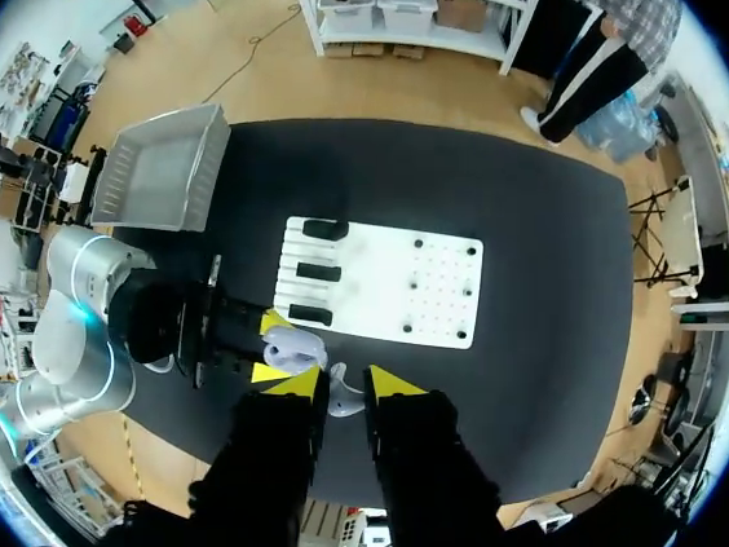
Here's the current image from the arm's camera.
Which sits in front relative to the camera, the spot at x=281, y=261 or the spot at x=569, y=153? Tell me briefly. The spot at x=281, y=261, by the look of it.
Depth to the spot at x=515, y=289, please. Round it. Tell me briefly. Looks like 38 cm.
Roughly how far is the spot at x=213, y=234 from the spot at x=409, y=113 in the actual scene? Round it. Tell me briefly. They're about 121 cm apart.
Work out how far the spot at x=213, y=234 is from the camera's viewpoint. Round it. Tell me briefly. The camera is 42 cm from the spot at x=213, y=234.
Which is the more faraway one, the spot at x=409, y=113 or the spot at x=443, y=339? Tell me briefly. The spot at x=409, y=113, it's more distant.
